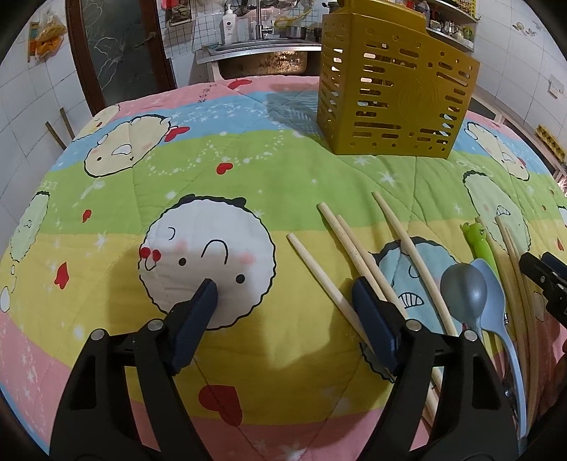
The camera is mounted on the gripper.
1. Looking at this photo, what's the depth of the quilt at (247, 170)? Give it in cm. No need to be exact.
Roughly 17 centimeters.
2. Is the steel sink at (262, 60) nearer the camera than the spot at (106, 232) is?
No.
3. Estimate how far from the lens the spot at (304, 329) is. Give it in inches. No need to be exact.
Roughly 4 inches.
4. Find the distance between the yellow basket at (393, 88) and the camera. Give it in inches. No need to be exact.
Roughly 5 inches.
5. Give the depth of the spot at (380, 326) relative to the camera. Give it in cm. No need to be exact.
Roughly 7 centimeters.
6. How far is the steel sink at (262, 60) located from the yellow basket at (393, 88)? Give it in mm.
Roughly 910 millimeters.
